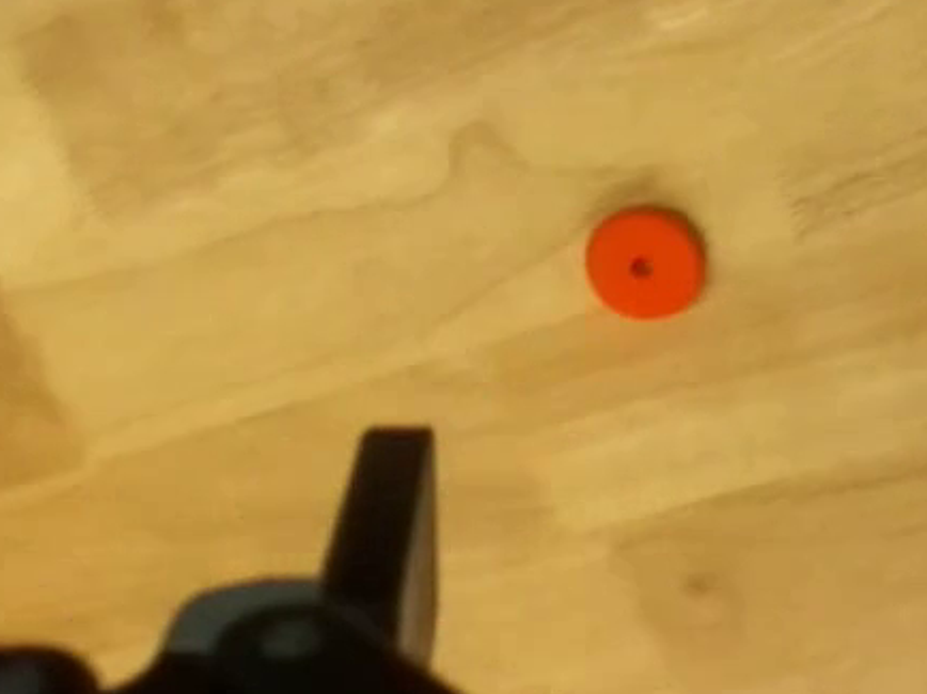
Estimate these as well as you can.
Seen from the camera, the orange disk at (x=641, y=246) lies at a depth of 48.0 cm.
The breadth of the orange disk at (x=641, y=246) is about 3.6 cm.
